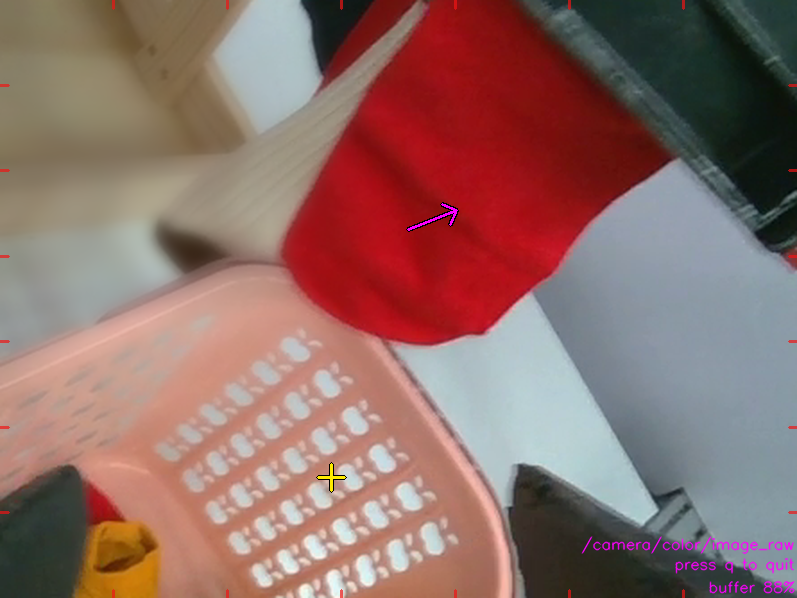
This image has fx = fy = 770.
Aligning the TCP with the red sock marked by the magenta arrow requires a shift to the right.
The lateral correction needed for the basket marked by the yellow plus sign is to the right.
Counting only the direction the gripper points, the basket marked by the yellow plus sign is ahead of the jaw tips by 5.2in.
